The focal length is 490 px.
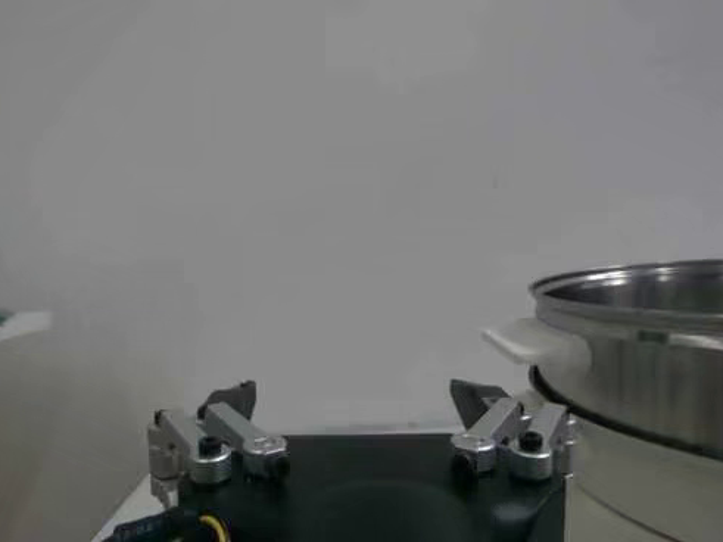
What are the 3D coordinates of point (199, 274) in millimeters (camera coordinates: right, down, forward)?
(-224, 5, 654)

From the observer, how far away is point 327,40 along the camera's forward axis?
623mm

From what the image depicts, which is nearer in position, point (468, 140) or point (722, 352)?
point (722, 352)

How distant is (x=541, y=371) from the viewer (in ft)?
1.205

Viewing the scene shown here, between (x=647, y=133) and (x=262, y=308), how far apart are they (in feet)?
1.811

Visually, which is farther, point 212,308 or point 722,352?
point 212,308

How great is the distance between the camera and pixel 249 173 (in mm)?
640

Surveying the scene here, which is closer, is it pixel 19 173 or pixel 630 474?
pixel 630 474

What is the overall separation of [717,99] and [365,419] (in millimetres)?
616

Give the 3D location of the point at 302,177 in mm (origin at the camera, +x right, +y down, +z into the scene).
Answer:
(-79, -124, 641)

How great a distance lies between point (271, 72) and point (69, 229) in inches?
13.80

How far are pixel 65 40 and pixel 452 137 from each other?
20.86 inches

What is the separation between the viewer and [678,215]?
65.4 centimetres

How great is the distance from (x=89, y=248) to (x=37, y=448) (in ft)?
1.028

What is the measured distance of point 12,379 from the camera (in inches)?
26.27

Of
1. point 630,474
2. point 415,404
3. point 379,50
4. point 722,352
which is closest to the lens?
point 722,352

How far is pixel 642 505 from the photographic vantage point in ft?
0.929

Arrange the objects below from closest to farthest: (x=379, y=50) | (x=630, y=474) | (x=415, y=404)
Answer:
(x=630, y=474) < (x=379, y=50) < (x=415, y=404)

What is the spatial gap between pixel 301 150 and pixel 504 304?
341mm

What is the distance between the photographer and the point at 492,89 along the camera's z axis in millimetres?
633

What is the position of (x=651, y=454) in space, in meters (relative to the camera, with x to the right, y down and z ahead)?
(0.158, 0.100, 0.271)

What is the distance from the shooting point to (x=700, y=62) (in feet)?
2.079

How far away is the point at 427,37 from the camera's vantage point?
62.5 cm
